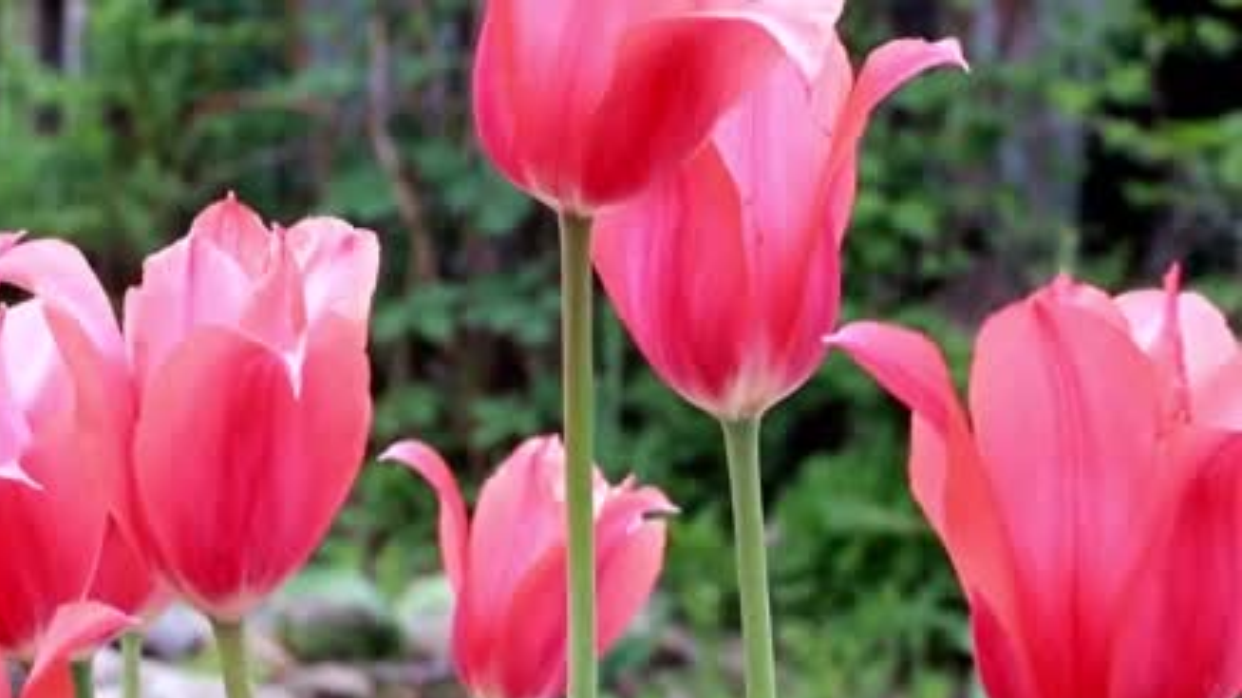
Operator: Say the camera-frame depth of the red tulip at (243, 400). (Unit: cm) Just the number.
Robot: 76.4
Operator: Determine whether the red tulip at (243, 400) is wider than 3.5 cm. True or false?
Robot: True
